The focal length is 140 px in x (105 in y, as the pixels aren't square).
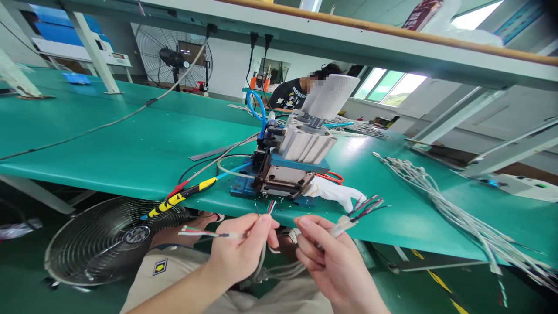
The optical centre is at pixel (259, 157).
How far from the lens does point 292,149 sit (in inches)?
6.83

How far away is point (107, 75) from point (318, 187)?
47.68 inches

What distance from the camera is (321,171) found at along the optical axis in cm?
18.5

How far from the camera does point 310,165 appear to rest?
0.183 metres

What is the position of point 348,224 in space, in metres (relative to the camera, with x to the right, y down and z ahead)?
(0.118, 0.118, 0.184)

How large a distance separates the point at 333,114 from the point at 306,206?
0.804 feet

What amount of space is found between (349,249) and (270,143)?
0.199 m

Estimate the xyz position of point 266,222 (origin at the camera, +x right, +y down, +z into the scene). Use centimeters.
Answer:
(0.8, 11.6, 18.6)

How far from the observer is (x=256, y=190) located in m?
0.267

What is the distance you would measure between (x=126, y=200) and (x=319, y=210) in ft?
2.410

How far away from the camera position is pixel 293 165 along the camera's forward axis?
0.185 metres

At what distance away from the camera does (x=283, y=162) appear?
7.19 inches

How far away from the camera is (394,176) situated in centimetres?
48.4

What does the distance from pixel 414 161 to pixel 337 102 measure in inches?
42.19

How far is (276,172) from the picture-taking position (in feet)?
0.725

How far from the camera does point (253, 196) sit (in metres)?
0.287

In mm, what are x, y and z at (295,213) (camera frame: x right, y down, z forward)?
(71, 149, 279)
